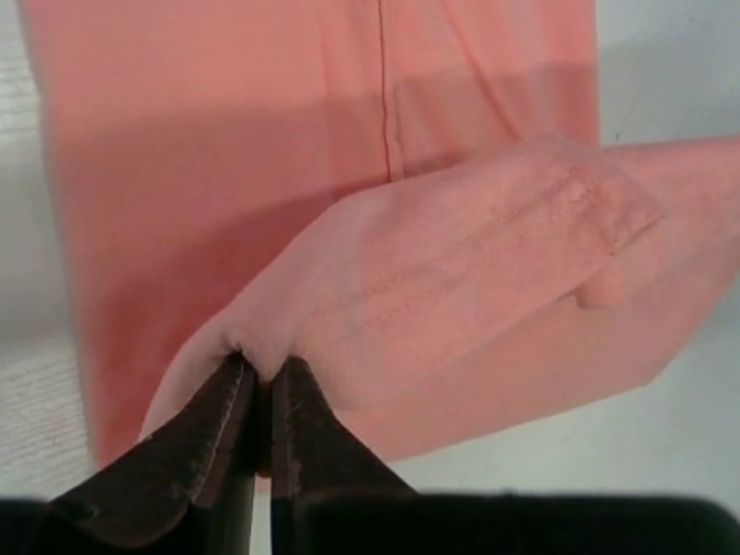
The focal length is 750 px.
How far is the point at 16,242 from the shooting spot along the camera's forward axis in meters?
0.212

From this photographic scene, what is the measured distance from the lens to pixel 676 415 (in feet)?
1.243

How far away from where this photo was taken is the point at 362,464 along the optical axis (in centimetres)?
9.0

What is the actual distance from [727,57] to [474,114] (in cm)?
15.3

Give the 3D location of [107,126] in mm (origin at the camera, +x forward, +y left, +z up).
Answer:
(220, 80, 46)

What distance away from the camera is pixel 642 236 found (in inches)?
8.59

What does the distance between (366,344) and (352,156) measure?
11.1 cm

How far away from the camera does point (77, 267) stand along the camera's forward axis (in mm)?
222

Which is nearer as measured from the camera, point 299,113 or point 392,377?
point 392,377

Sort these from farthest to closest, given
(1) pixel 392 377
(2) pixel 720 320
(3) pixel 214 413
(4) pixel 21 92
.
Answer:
(2) pixel 720 320
(4) pixel 21 92
(1) pixel 392 377
(3) pixel 214 413

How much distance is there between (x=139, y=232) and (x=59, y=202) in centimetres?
2.6

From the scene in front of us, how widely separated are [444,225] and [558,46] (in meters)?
0.148

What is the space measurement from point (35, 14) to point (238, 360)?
5.32 inches

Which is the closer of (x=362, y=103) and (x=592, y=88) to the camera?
(x=362, y=103)

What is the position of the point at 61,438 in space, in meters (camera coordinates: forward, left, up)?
(0.227, 0.098, -0.051)

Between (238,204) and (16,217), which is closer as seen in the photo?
(16,217)

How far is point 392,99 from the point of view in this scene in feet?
0.880

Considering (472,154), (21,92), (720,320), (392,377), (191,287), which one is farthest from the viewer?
(720,320)

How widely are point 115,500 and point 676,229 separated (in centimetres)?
19.4

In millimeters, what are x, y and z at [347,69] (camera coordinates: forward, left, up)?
(258, 8, 72)

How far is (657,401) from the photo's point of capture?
37.0cm

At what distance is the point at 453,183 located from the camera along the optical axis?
0.197 m

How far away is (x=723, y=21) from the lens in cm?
35.9
